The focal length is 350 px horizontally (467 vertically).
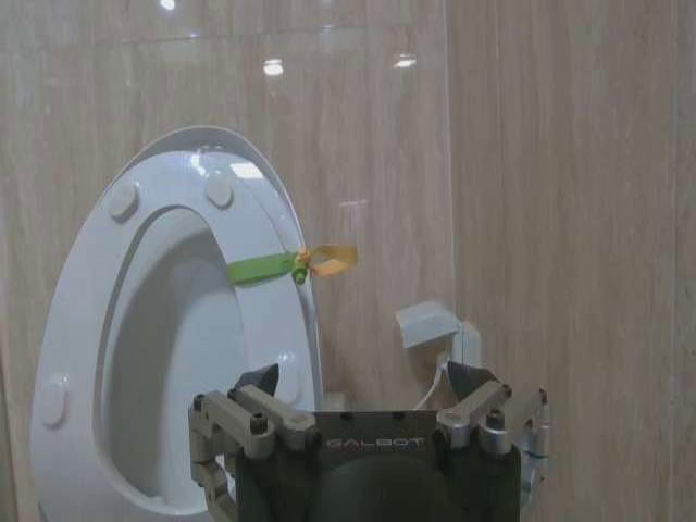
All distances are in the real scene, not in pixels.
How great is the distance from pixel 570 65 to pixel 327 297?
0.501 meters

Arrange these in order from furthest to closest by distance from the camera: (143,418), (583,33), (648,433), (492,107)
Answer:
(492,107) → (143,418) → (583,33) → (648,433)

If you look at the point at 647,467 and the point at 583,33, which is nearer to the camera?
the point at 647,467

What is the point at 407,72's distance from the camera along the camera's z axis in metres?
0.741

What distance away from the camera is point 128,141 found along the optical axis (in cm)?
74.6

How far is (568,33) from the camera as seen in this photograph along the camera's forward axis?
17.12 inches

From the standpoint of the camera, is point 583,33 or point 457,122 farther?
point 457,122

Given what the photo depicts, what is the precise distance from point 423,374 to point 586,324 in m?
0.365

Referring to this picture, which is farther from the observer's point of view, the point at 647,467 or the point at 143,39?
the point at 143,39

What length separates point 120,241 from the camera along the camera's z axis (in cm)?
45.4

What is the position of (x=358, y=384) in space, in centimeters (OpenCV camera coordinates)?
(1.4, 18.7, 73.6)

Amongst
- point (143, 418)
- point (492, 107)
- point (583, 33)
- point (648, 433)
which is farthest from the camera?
point (492, 107)

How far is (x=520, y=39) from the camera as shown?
545 millimetres

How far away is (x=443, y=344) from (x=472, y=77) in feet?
1.321

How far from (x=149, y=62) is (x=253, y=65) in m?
0.226

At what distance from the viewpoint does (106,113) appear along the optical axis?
0.748m

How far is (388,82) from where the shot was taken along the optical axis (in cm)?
74.3

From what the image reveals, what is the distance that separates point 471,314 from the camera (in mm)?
714

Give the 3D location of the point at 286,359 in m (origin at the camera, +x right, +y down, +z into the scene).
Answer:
(-0.078, 0.084, 0.421)

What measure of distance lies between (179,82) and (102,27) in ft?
0.636

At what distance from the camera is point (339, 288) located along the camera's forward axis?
0.736m

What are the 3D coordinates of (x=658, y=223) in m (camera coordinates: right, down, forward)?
(0.277, -0.028, 0.315)

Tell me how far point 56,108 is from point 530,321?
985 millimetres
